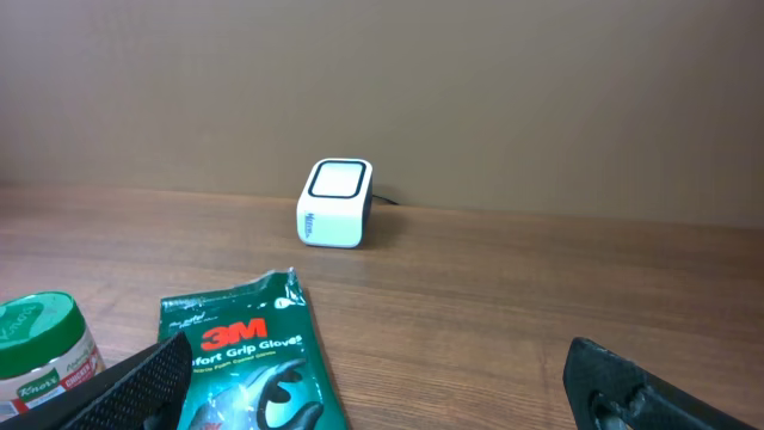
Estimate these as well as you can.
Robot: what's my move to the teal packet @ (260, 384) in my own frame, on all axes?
Shift 3.6 inches to the left, 6.7 inches down and 5.5 inches forward.
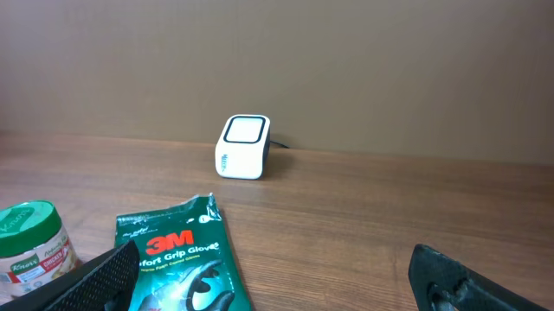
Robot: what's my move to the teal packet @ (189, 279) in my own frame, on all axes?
Shift 3.5 inches to the left, 6.6 inches down and 5.5 inches forward.
